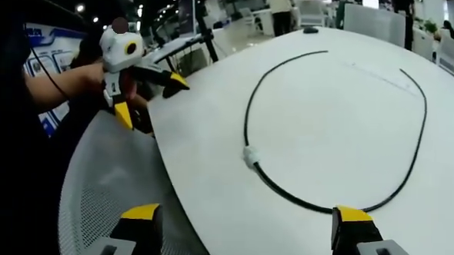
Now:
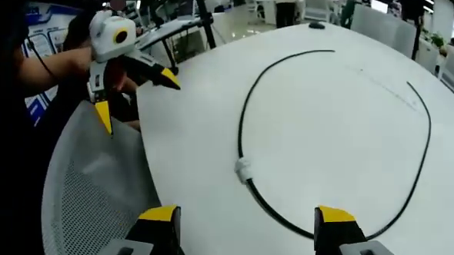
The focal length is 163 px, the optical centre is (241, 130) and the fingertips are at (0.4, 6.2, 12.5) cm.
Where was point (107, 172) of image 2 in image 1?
[124, 182]
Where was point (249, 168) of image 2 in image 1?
[255, 153]
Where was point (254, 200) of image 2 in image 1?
[261, 181]
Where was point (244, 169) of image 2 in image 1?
[250, 154]
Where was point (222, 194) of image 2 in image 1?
[232, 179]
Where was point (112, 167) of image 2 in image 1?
[129, 175]
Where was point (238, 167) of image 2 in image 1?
[245, 154]
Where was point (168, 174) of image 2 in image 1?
[182, 170]
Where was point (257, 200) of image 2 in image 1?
[264, 180]
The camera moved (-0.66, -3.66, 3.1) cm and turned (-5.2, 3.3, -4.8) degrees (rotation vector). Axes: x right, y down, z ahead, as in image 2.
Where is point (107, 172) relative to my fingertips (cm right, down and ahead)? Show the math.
Same point in image 1: (124, 182)
Lens distortion: too large to triangulate
Depth ≈ 20.0 cm
Right of the camera ≈ -22.7 cm
Down from the camera ≈ 7.2 cm
From the fingertips = (right, down, depth) - fingertips = (-22.7, 7.2, 20.0) - (0.4, 6.2, 12.5) = (-23.1, 1.0, 7.5) cm
Between the fingers? no
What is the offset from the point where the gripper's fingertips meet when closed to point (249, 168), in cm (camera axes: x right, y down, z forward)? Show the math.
Same point in image 1: (255, 153)
Lens distortion: small
With the camera's turn undone = (255, 153) rotated by (5.2, -3.3, 4.8) degrees = (244, 139)
Shift in y = 139 - 168 = -29 px
Pixels from centre = 139 - 130 = 9 px
Depth = (focal length * move down - pixels from centre * move ahead) / shift = (163 * (-3.66) - 9 * 3.1) / (-29) = (-596.58 - 27.9) / (-29) = -624.48 / (-29) = 21.5 cm
Right of the camera ≈ 1.2 cm
Down from the camera ≈ 5.2 cm
From the fingertips = (right, down, depth) - fingertips = (1.2, 5.2, 21.5) - (0.4, 6.2, 12.5) = (0.8, -1.0, 9.0) cm
Between the fingers? no
